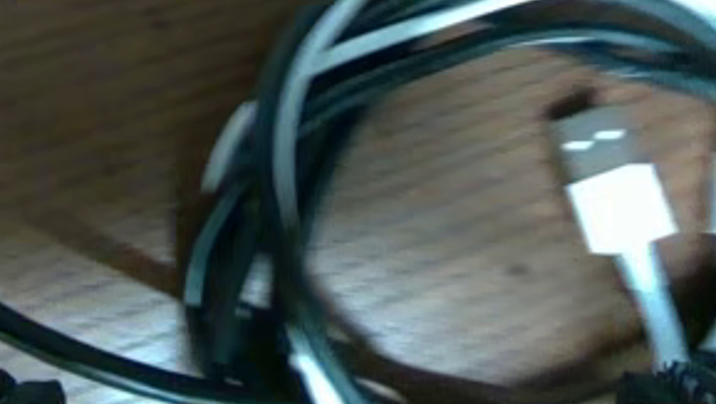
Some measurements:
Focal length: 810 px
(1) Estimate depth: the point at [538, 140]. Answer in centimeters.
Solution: Approximately 14.8 centimeters.
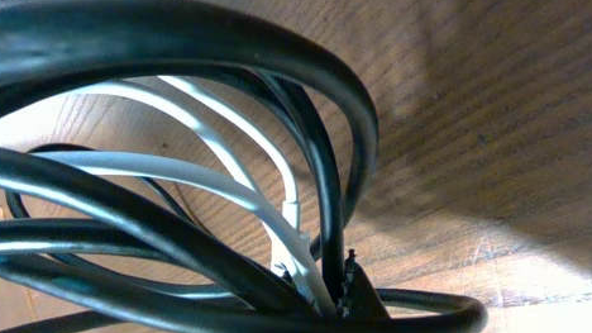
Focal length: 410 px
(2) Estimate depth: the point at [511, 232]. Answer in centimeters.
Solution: Approximately 10.6 centimeters.
